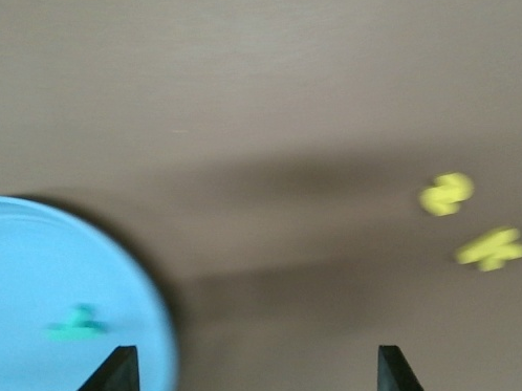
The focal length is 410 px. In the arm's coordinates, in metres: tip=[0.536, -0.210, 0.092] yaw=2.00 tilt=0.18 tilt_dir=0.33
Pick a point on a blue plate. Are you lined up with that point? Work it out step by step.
Blue plate: at (45, 295)
Where the gripper would land: (271, 257)
Gap right in the picture ≈ -0.146 m
Gap up in the picture ≈ -0.021 m
Picture right, in the arm's axes = (cos(yaw), sin(yaw)) = (cos(2.00), sin(2.00)) = (-0.416, 0.909)
Picture up, in the arm's axes = (-sin(yaw), cos(yaw)) = (-0.909, -0.416)
Move = gap right · picture right + gap up · picture up = -0.146 · (-0.416, 0.909) + (-0.021) · (-0.909, -0.416) = (0.080, -0.124) m
Goal = tip + move = (0.536, -0.210) + (0.080, -0.124) = (0.616, -0.334) m
Distance to move = √(0.080² + (-0.124)²) = 0.148 m
Lined up (within 0.02 m)? 0.148 ≥ 0.02, so no
